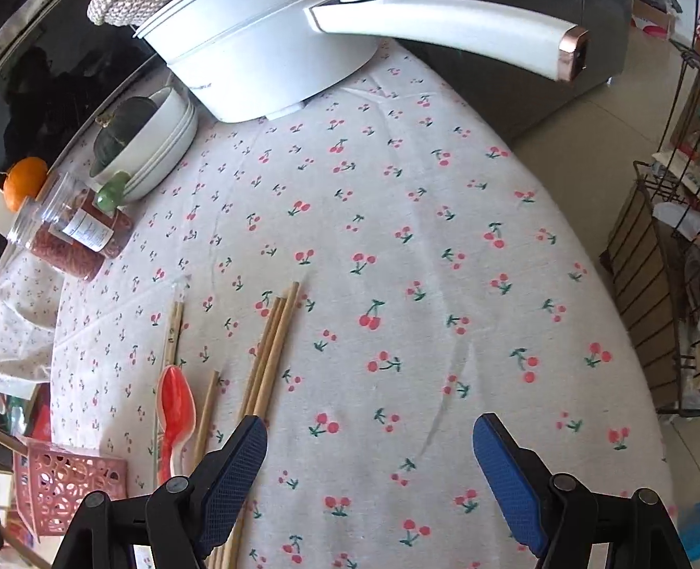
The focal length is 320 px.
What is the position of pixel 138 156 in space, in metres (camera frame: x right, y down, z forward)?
(-0.237, -0.154, 0.284)

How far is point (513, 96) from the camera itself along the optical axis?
45.5 cm

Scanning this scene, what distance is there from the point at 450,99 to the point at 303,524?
331 mm

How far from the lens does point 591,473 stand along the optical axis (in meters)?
0.100

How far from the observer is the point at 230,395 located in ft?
0.617

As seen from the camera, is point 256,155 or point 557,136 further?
point 557,136

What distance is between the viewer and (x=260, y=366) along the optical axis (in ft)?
0.602

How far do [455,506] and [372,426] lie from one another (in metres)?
0.060

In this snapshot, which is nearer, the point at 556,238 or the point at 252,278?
the point at 556,238

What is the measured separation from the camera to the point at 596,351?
125mm

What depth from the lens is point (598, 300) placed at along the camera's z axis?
13.7cm

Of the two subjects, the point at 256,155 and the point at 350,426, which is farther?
the point at 256,155

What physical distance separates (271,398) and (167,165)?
0.307 metres

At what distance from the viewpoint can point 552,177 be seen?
512mm

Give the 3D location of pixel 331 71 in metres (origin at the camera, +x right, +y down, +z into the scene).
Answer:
(-0.022, -0.213, 0.268)

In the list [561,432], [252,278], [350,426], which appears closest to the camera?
[561,432]

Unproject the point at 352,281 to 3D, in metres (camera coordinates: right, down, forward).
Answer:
(0.002, -0.002, 0.193)

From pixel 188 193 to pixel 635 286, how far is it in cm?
53.8

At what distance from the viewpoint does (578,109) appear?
56.6 centimetres

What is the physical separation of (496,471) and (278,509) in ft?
0.424

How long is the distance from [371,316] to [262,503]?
128 mm

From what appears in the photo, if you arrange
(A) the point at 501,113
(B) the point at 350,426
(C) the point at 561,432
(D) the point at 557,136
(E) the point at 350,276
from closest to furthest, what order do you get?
(C) the point at 561,432, (B) the point at 350,426, (E) the point at 350,276, (A) the point at 501,113, (D) the point at 557,136

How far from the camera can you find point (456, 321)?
0.527 ft
